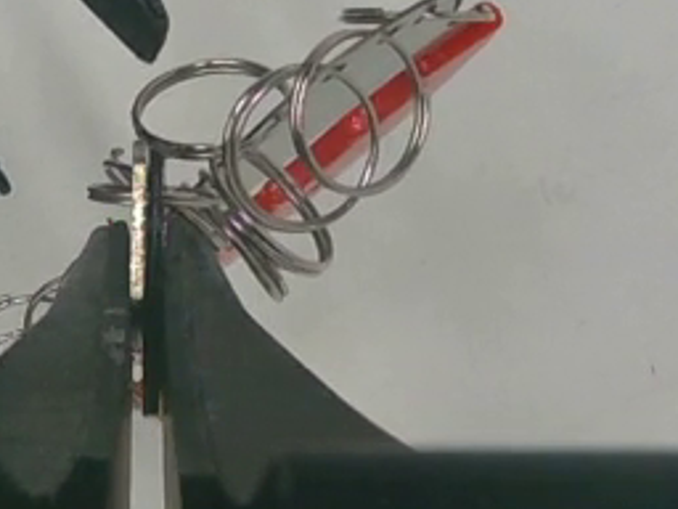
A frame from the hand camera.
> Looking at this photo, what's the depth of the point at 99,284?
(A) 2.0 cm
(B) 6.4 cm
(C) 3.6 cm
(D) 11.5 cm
(D) 11.5 cm
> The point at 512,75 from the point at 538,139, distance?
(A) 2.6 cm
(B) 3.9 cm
(A) 2.6 cm
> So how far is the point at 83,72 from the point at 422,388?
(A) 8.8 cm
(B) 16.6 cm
(B) 16.6 cm
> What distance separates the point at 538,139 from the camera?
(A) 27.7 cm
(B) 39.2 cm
(B) 39.2 cm
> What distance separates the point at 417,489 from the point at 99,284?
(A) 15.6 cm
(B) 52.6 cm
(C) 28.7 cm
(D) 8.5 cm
(D) 8.5 cm
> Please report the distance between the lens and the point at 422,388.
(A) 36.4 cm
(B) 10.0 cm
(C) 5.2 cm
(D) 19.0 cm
(A) 36.4 cm
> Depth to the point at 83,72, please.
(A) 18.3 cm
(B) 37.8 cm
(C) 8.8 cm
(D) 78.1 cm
(B) 37.8 cm
